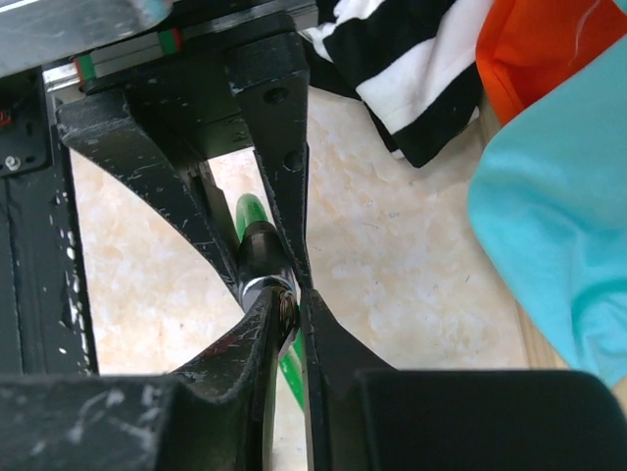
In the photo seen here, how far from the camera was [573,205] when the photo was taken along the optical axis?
310 millimetres

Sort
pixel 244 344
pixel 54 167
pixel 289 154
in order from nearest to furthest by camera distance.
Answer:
1. pixel 244 344
2. pixel 289 154
3. pixel 54 167

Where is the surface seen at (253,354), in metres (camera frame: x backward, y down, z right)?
(-0.087, 0.025, -0.012)

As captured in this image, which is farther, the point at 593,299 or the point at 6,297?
the point at 6,297

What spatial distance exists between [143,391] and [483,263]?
40.8 centimetres

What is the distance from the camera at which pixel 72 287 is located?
41.2cm

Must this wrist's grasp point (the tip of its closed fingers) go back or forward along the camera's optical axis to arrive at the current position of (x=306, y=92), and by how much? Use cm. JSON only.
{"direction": "back", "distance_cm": 2.7}

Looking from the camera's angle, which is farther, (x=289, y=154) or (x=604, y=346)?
(x=604, y=346)

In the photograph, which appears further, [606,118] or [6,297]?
[6,297]

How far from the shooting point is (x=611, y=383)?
0.351 m

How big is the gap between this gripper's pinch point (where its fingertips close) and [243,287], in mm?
24

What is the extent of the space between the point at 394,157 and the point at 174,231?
0.231 metres

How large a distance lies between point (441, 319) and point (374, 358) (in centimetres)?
32.8

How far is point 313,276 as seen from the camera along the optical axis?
0.406 m

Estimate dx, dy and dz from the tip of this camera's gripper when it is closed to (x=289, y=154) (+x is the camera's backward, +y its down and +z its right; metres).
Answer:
(0.004, -0.049, -0.001)

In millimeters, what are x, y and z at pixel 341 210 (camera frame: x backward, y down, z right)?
(-419, -25, 27)

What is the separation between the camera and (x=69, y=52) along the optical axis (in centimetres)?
6.9

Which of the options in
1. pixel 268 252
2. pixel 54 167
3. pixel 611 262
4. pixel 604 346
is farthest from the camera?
pixel 54 167

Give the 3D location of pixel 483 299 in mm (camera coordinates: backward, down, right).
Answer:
(-395, 60, 158)

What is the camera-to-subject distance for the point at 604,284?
363 millimetres

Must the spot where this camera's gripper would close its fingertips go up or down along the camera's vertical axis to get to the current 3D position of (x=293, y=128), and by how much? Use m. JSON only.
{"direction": "up", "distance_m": 0.055}

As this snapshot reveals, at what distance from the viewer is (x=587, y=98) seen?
23.3cm

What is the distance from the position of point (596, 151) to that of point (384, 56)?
0.191m

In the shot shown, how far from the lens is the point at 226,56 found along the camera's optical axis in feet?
0.372

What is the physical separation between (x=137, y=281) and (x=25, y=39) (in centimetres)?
37.7

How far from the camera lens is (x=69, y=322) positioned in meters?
0.404

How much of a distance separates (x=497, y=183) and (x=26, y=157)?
458 mm
